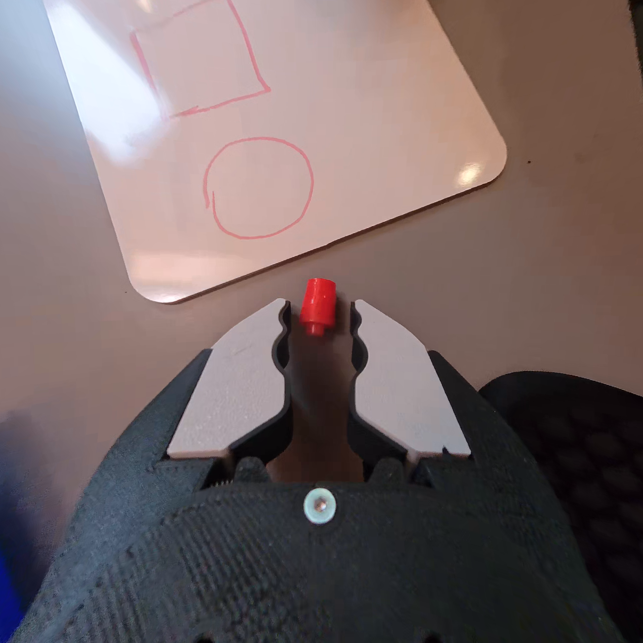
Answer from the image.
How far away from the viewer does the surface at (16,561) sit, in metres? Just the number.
0.13
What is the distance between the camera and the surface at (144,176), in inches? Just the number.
6
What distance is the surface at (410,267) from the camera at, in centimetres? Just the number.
15
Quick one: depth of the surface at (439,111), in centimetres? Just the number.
17
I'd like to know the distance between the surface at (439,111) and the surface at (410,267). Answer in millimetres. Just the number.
102
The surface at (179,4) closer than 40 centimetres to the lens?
Yes
